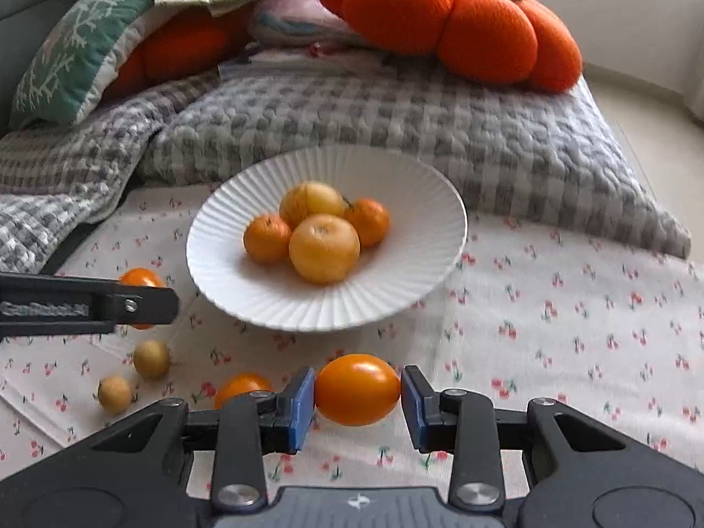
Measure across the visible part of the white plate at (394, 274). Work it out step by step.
True size ~ 20.5 cm
Opposite edges: (187, 253), (466, 225)
Size in pixels = sqrt((466 - 187)**2 + (253 - 225)**2) = 280 px
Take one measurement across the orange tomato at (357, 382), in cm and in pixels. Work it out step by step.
True size ~ 2.5 cm
Opposite edges: (357, 354), (357, 425)
Size in pixels = 425 - 354 = 71 px
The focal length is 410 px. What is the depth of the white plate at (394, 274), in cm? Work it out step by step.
Depth = focal length * true size / size in pixels = 410 * 20.5 / 280 = 30.0 cm
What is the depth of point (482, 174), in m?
0.34
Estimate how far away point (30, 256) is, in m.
0.31
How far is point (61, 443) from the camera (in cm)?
21.8
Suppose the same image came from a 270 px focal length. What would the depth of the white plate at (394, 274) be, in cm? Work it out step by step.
Depth = focal length * true size / size in pixels = 270 * 20.5 / 280 = 19.8 cm
